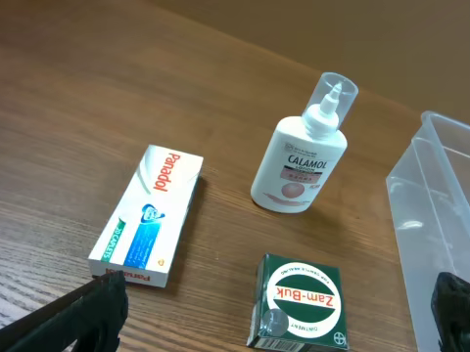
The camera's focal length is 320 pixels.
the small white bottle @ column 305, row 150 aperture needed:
59 mm
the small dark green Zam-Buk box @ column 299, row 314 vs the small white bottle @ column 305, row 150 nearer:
the small dark green Zam-Buk box
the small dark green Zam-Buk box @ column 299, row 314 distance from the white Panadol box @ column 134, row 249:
120 mm
